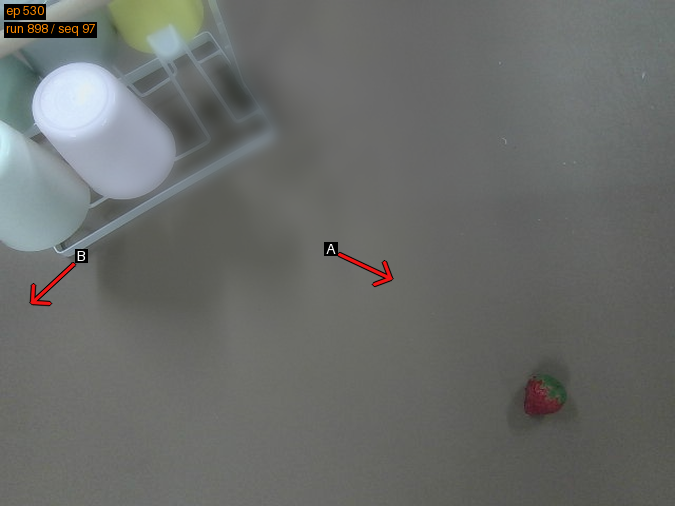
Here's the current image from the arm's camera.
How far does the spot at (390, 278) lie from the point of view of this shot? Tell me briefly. Close to 44.8 centimeters.
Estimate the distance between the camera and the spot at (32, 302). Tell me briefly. I'd estimate 44.2 centimeters.
